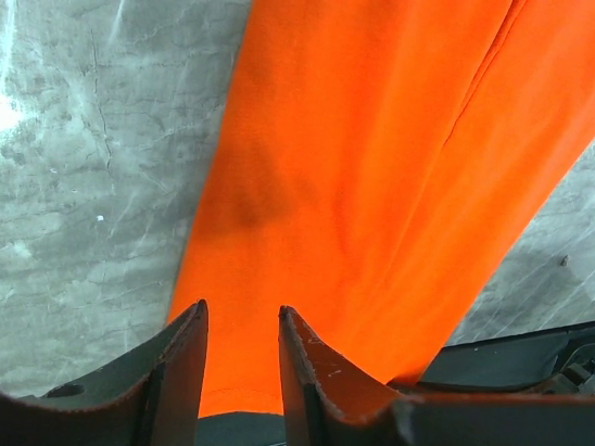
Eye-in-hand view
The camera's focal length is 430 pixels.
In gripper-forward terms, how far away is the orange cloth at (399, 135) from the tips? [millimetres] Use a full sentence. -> The approach depth from the fingertips to the orange cloth is about 88 mm.
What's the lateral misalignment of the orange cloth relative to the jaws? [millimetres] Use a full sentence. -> Taken left-right from the claw, the orange cloth is located 69 mm right.
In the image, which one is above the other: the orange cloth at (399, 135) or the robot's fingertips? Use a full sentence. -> In the image, the orange cloth at (399, 135) is above the robot's fingertips.
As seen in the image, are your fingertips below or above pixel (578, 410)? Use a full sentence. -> In the image, the fingertips are above pixel (578, 410).
